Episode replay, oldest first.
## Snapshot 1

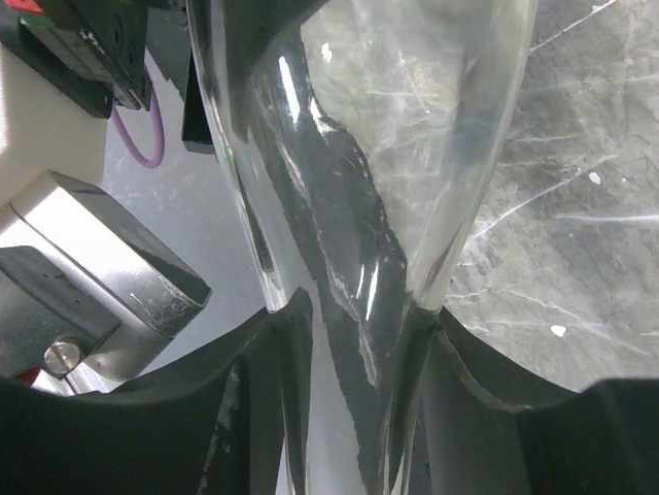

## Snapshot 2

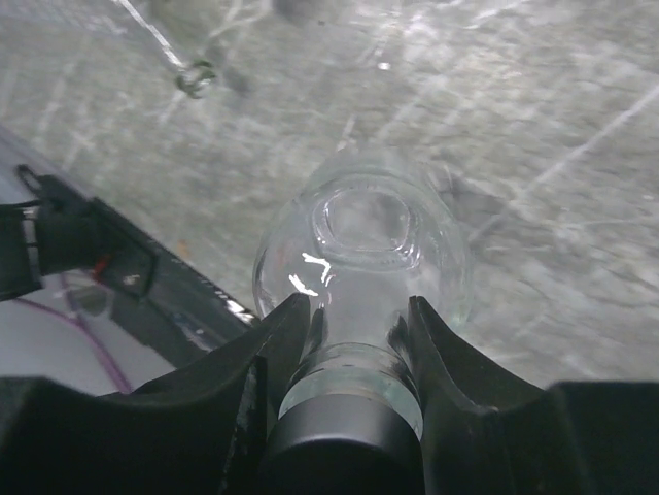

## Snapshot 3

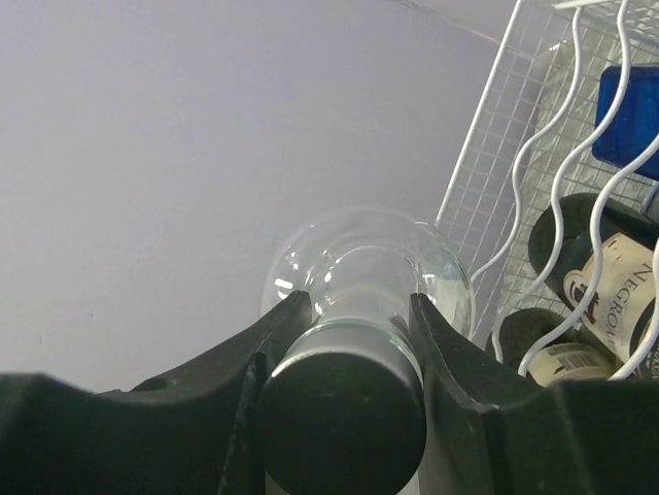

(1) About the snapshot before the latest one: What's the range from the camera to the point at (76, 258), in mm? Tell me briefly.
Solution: I'd estimate 506 mm.
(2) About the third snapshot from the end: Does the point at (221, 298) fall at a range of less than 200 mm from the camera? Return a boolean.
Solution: False
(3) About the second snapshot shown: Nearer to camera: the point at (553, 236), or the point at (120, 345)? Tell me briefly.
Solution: The point at (553, 236) is closer.
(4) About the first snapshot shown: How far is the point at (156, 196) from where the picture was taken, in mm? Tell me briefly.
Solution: It's about 452 mm away.
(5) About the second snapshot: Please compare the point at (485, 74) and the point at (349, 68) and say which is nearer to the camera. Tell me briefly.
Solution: Looks like the point at (485, 74).
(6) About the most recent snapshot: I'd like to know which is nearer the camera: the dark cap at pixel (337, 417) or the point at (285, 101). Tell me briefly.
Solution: The dark cap at pixel (337, 417) is closer.
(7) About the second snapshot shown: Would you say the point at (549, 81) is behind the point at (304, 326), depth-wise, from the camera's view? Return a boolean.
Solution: True
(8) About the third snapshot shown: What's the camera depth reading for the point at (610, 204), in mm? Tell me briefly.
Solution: The point at (610, 204) sits about 260 mm away.
